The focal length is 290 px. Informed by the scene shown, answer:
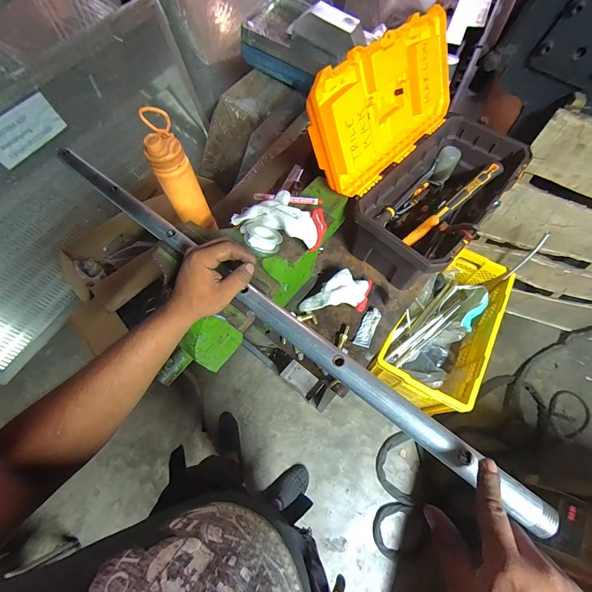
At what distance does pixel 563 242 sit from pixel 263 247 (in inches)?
48.62

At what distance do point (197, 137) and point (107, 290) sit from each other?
48.79 inches

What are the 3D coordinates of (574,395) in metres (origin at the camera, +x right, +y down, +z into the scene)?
(1.255, 0.448, 1.289)

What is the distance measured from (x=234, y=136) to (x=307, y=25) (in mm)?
585

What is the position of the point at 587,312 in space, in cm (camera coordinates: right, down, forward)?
(130.5, 7.5, 128.3)

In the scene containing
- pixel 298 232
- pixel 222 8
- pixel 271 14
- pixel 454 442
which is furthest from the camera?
pixel 222 8

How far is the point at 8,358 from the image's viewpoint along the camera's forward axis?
3.860 ft

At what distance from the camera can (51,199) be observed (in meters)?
1.162

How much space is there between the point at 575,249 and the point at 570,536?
0.940 m

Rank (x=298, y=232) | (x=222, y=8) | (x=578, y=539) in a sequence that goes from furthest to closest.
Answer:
(x=222, y=8) → (x=578, y=539) → (x=298, y=232)

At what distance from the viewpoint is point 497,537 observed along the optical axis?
228mm

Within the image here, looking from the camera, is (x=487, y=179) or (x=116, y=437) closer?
(x=487, y=179)

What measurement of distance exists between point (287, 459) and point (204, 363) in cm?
88.9

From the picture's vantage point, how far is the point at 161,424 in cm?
121.4

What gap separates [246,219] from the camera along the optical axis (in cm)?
49.6

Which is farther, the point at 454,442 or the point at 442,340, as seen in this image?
the point at 442,340

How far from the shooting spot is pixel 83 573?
0.639 feet

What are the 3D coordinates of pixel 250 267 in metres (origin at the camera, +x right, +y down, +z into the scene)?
(-0.060, -0.038, 0.377)

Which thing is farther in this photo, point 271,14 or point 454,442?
point 271,14

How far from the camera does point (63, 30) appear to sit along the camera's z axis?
1737 millimetres

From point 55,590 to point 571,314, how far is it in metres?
1.827

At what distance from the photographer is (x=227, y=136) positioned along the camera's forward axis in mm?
1446

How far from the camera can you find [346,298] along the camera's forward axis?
2.006ft
